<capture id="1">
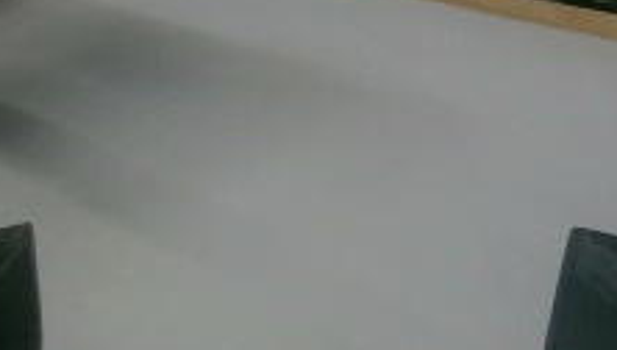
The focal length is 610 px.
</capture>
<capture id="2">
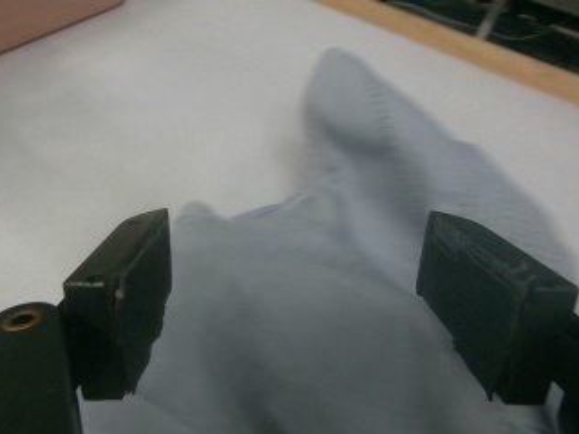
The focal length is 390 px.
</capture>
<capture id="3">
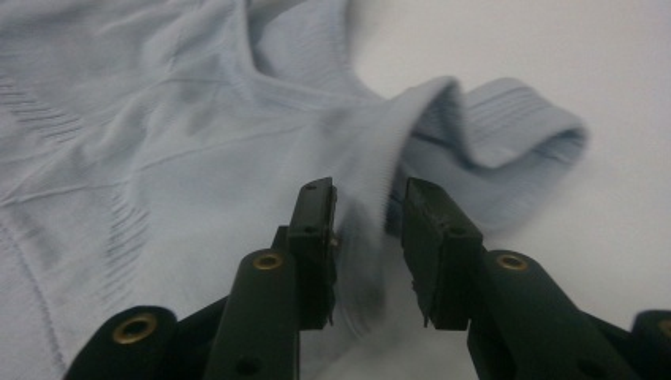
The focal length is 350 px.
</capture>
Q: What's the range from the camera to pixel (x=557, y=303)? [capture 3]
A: Around 6.0 cm
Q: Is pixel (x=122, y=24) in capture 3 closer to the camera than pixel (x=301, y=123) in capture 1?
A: Yes
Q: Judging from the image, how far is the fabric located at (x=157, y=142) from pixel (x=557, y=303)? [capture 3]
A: Around 19.8 cm
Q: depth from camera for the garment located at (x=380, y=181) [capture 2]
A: Around 23.5 cm
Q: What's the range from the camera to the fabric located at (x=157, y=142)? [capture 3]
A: Around 19.3 cm
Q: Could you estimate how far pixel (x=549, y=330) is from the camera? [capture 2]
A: Around 7.0 cm
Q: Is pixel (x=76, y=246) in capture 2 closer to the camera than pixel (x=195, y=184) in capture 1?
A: Yes
